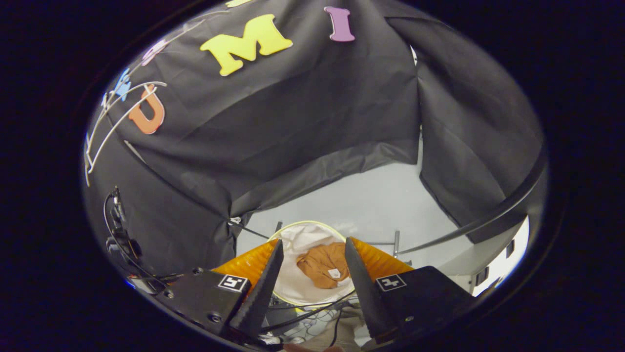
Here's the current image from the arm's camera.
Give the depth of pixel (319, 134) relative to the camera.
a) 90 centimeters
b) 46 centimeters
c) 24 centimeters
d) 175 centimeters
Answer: a
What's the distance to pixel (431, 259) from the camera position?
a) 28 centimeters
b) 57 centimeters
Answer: b
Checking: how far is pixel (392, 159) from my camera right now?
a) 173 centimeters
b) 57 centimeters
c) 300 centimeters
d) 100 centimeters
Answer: d
